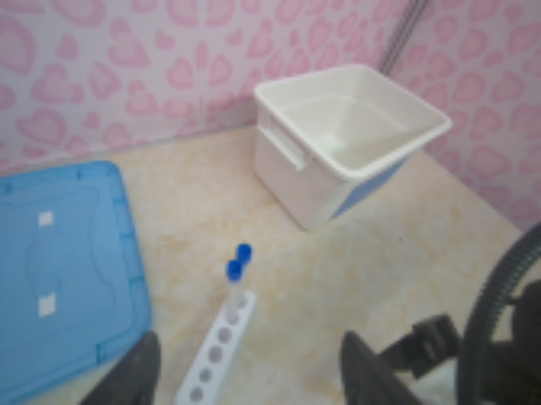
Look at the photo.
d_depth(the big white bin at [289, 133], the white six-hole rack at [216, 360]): 90 millimeters
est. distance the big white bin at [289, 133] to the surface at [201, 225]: 213 millimeters
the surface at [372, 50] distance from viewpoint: 777 millimeters
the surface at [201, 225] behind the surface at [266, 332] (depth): 79 millimeters
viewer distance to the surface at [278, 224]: 488 millimeters
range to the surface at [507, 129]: 667 millimeters
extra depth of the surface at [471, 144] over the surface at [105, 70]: 308 millimeters
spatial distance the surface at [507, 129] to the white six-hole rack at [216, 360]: 807 millimeters
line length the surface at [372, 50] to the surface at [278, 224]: 613 millimeters
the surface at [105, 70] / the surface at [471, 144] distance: 884 millimeters
